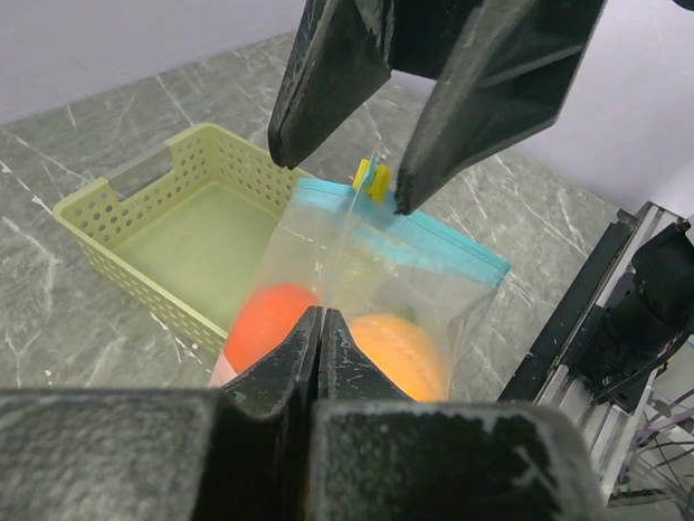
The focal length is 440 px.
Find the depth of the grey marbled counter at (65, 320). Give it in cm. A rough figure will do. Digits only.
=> 42
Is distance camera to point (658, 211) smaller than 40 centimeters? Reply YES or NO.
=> NO
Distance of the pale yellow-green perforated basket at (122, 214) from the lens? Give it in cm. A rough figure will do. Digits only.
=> 47
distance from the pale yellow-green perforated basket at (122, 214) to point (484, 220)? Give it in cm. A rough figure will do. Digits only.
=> 45
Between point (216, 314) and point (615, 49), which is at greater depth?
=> point (615, 49)
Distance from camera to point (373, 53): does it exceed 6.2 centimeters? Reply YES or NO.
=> YES
